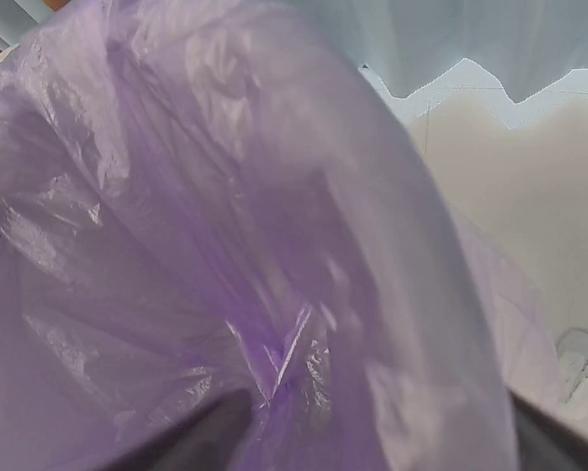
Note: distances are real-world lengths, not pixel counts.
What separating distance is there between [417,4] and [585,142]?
342 mm

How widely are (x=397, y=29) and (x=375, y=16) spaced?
37 millimetres

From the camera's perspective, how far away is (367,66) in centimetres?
57.7

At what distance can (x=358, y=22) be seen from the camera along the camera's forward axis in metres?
0.489

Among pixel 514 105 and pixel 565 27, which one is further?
pixel 514 105

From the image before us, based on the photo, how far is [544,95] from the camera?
43.3 centimetres

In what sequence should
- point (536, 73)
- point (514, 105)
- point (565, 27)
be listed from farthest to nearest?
point (514, 105) > point (536, 73) > point (565, 27)

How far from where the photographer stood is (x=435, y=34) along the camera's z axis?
0.421 metres

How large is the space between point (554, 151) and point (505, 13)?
22.7 centimetres

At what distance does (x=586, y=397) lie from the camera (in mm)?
294

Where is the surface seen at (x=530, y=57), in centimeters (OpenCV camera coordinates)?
(32.4, -25.8, 35.5)

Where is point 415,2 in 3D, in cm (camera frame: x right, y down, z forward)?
(15.0, -31.3, 36.3)

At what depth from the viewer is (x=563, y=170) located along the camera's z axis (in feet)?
1.283

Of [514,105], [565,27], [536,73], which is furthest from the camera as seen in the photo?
[514,105]

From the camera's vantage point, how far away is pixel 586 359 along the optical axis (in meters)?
0.274

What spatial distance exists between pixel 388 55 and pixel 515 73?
0.206m

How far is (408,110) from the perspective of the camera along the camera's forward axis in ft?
1.788

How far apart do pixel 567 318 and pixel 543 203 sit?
0.565 ft

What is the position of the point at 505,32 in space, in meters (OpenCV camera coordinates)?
(0.297, -0.300, 0.369)

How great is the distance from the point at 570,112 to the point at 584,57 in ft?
0.337

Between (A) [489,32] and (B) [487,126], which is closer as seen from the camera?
(A) [489,32]

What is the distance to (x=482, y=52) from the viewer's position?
1.465 ft

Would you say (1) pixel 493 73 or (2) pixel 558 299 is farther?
(1) pixel 493 73
